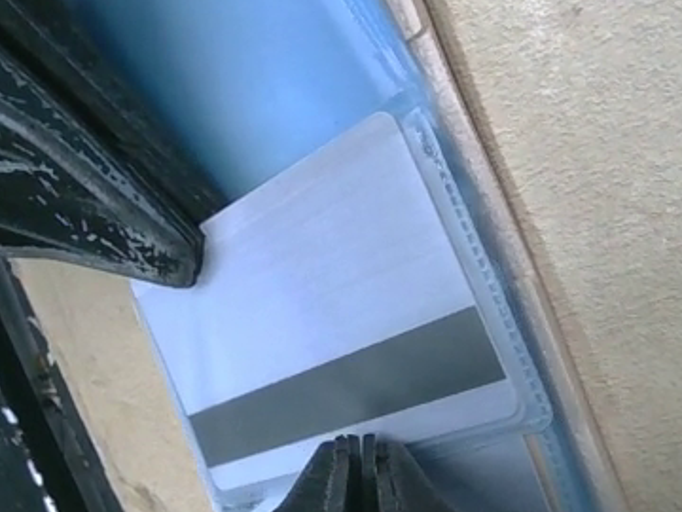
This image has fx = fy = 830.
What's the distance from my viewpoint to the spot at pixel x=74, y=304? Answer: 23.1 centimeters
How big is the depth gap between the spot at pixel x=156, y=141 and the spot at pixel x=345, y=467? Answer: 4.6 centimeters
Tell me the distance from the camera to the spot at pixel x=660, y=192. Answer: 11.9 centimeters
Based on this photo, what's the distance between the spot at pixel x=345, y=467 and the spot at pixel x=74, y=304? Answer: 13.7 centimeters
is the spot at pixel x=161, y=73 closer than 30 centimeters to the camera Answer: Yes
